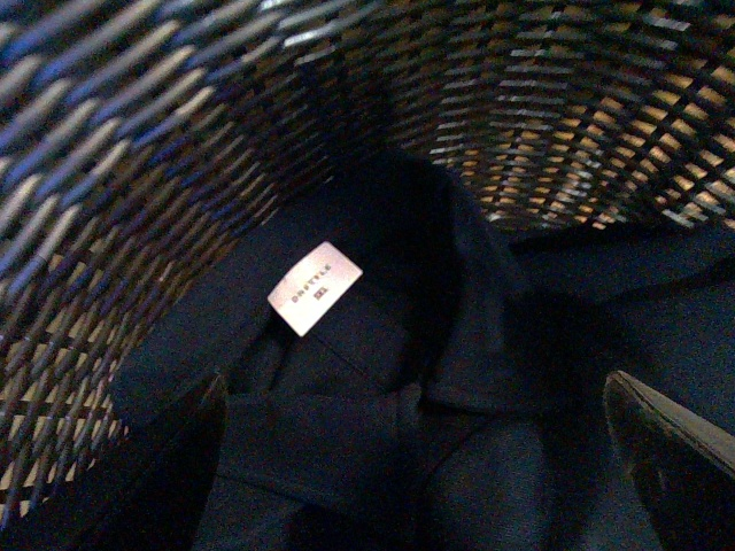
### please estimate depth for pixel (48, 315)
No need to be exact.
15 cm

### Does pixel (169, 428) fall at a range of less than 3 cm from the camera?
no

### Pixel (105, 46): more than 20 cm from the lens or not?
no

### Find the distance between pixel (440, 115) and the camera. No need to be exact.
23 cm

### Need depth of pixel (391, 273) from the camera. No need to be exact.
23 cm

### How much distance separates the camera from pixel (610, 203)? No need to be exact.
26 cm

